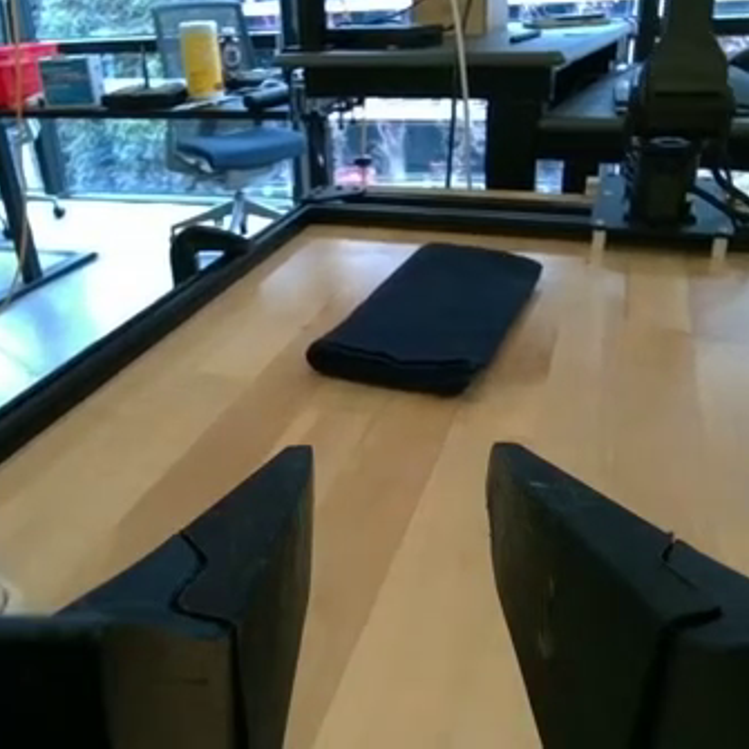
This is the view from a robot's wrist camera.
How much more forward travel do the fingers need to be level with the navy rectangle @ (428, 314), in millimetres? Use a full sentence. Along the gripper's pointing direction, the navy rectangle @ (428, 314) lies ahead of the fingertips by 410 millimetres.
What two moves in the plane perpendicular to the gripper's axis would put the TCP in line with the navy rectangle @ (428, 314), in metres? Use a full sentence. The in-plane displacement from the gripper axis to the navy rectangle @ (428, 314) amounts to 0.053 metres right and 0.097 metres down.
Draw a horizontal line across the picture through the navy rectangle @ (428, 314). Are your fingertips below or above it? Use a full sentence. The fingertips appear below the navy rectangle @ (428, 314) in the picture.
